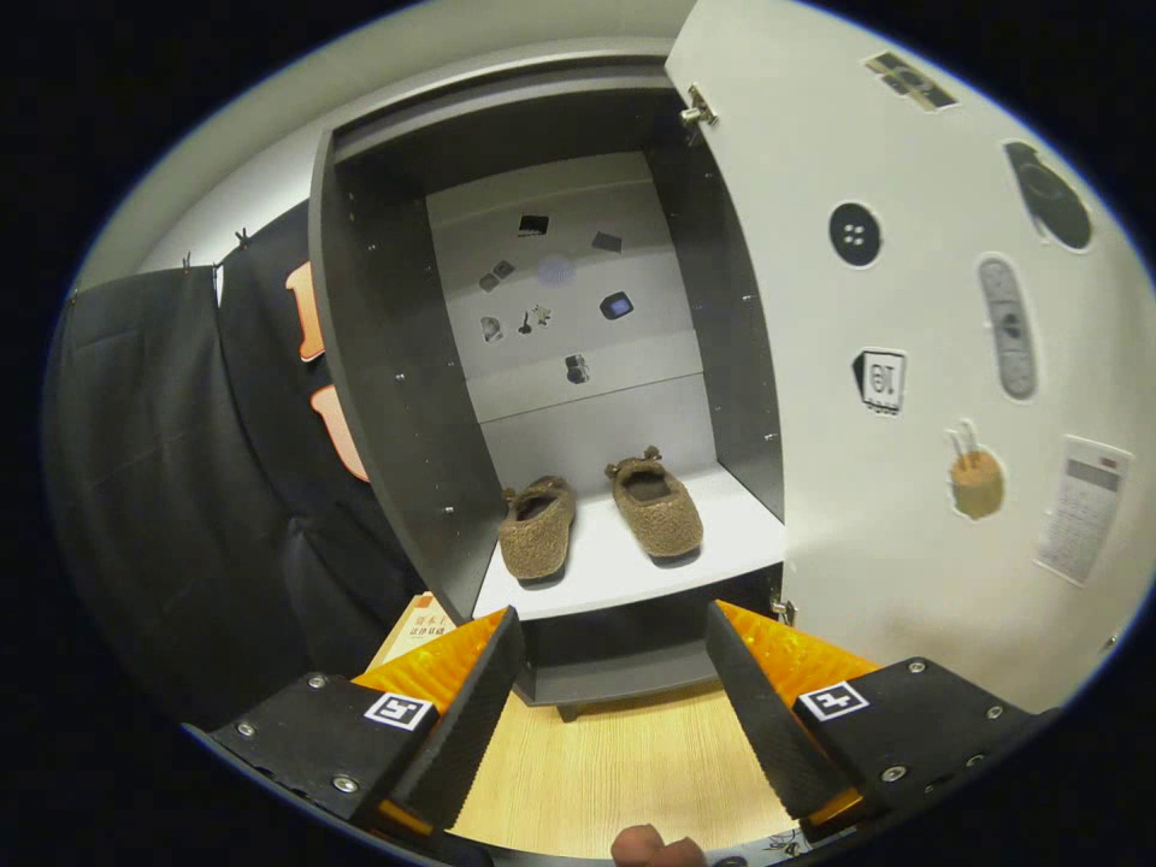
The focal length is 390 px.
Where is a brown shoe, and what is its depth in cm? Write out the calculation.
Position in the image: (652, 515)
Edge pixels: (627, 519), (686, 490)
Span in the image = sqrt((686 - 627)**2 + (519 - 490)**2) = 66 px
Actual span ~ 6.9 cm
Depth = focal length * actual span / span in the image = 390 * 6.9 / 66 = 40.8 cm
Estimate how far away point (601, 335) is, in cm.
52.3
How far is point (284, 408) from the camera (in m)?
0.67
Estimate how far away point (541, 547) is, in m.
0.36
